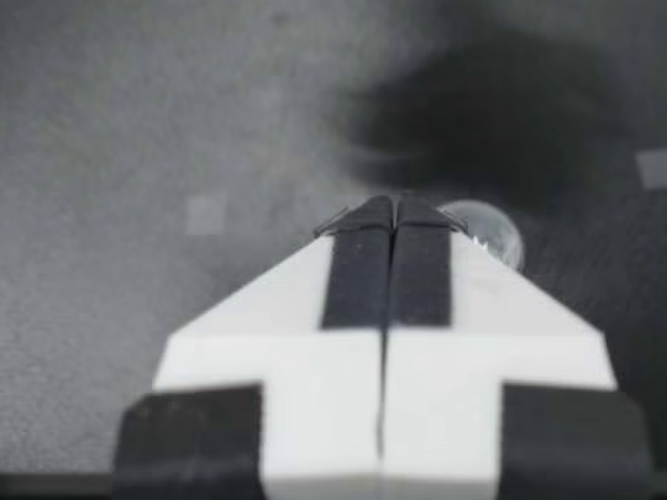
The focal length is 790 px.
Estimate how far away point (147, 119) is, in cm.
40.8
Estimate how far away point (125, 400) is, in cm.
34.3
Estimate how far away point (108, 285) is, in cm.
36.9
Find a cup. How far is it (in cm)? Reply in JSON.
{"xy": [490, 235], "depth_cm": 35.7}
